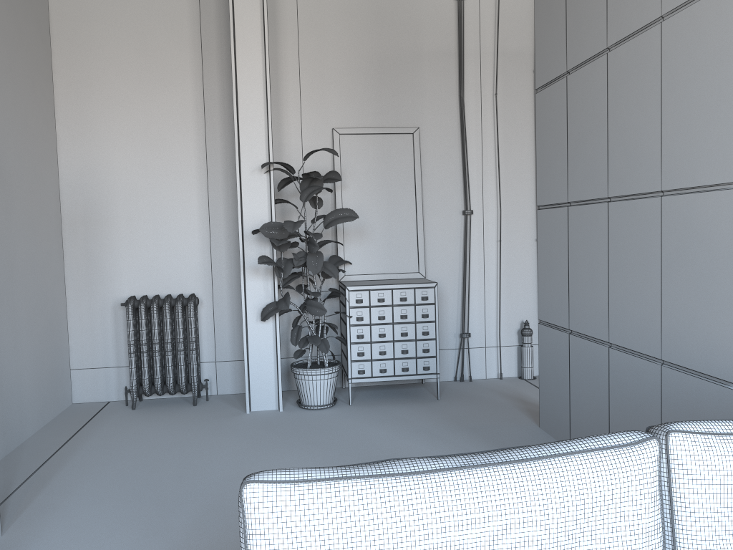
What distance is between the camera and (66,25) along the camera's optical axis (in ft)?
18.3

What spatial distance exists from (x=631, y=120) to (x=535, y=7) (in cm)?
160

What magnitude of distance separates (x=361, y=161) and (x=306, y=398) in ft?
7.29

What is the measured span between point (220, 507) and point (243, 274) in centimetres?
217

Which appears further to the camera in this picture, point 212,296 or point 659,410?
point 212,296

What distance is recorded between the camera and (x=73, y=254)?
18.7ft

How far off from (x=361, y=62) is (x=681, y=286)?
3.91 meters

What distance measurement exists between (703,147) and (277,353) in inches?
140

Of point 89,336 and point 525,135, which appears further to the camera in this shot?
point 525,135

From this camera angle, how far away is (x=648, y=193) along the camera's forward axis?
10.4ft

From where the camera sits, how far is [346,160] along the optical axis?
5.90 metres

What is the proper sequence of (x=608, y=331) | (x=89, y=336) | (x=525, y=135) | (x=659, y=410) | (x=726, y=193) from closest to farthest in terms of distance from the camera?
(x=726, y=193), (x=659, y=410), (x=608, y=331), (x=89, y=336), (x=525, y=135)

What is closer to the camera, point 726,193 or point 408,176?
point 726,193

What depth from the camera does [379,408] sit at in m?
5.30

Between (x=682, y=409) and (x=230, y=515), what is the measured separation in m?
2.30

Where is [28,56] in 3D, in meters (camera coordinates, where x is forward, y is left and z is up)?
(5.06, 2.69, 1.74)

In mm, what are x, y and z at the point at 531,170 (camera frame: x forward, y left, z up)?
(6180, -1606, 1014)

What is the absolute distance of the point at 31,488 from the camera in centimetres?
380

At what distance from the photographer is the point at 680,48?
2.86 metres

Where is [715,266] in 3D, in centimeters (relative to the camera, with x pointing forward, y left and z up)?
(268, -148, 4)

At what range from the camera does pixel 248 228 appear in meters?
5.24

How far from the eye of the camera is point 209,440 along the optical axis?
4583 mm

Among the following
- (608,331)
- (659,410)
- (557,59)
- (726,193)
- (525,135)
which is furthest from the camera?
(525,135)
